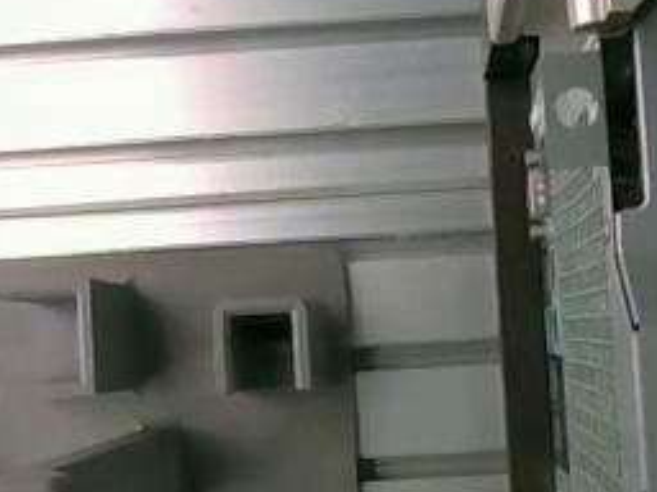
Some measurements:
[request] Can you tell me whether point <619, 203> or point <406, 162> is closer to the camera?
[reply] Point <619, 203>.
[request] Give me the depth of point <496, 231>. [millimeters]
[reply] 348 mm.
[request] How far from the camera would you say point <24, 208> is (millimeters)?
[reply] 384 mm.
